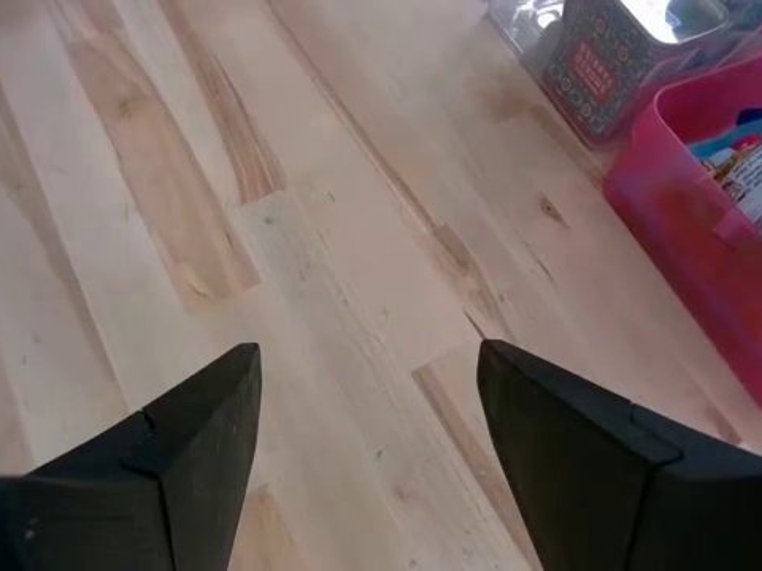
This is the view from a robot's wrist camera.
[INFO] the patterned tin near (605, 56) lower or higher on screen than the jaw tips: Higher
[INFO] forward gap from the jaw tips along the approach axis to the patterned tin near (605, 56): 0.222 m
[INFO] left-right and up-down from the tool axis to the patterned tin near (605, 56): Right 0.142 m and up 0.075 m
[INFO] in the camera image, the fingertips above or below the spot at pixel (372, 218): Below
